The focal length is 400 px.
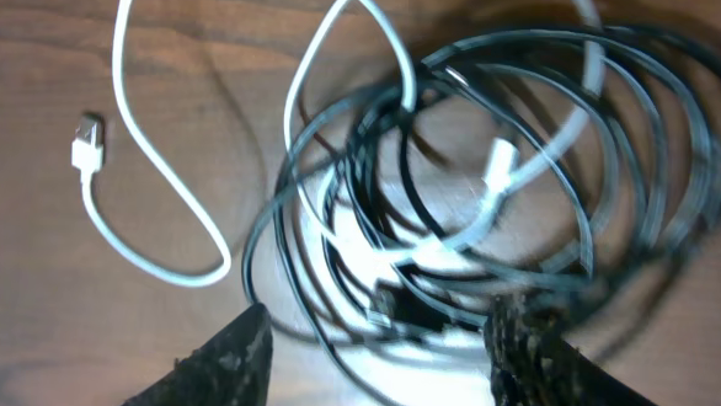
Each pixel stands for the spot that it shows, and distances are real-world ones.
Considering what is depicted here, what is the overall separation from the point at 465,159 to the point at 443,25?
5.6cm

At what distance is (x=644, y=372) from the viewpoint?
194 mm

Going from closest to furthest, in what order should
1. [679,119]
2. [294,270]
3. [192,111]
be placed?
[679,119]
[192,111]
[294,270]

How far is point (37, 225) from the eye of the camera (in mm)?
237

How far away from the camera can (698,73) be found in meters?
0.146

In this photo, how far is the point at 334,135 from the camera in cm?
18.3

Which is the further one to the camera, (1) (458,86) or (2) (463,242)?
(2) (463,242)

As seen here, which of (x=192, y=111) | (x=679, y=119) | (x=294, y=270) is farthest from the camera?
(x=294, y=270)

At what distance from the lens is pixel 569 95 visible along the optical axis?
151 mm

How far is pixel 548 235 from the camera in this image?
0.180 m

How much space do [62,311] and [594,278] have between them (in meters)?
0.311

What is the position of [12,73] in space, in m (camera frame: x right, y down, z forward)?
(-0.176, -0.066, 0.204)

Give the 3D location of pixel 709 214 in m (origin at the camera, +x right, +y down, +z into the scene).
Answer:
(0.146, 0.005, 0.163)

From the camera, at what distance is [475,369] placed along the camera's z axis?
8.40 inches

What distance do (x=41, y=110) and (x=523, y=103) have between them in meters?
0.238

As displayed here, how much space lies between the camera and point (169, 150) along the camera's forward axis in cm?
20.2

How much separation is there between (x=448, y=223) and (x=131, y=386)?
0.243m

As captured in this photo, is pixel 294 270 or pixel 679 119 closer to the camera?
pixel 679 119

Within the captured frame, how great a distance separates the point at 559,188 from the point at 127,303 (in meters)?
0.249

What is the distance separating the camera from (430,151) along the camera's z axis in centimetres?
17.7

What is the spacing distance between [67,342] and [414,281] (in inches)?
9.40

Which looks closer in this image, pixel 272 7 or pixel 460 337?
pixel 272 7

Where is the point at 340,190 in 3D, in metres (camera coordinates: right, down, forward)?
(-0.010, -0.006, 0.191)
